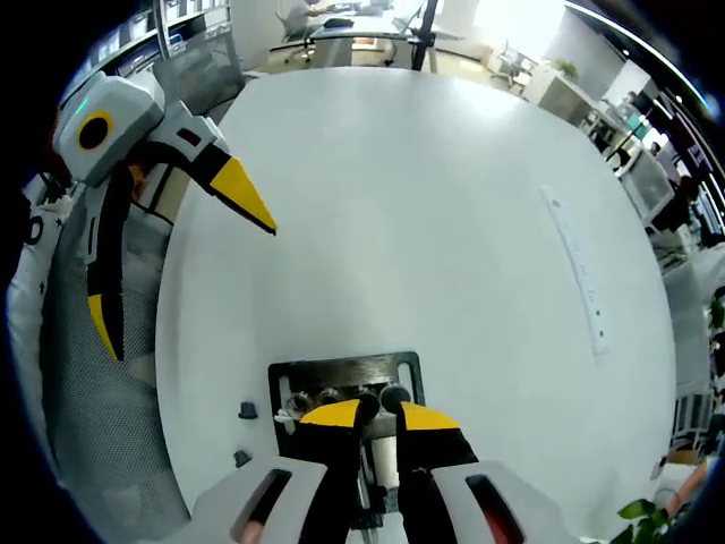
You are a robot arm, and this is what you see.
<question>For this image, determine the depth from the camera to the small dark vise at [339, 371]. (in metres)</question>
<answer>It's roughly 0.166 m from the lens.</answer>
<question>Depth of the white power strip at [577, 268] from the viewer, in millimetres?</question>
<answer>278 mm from the camera.</answer>
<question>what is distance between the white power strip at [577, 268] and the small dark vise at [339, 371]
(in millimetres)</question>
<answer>roughly 371 mm</answer>
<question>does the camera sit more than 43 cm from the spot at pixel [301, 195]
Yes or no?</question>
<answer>No.</answer>
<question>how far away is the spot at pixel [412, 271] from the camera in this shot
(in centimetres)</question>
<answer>I'd say 24.4 cm.</answer>
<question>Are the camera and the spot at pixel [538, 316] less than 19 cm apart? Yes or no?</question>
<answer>No.</answer>
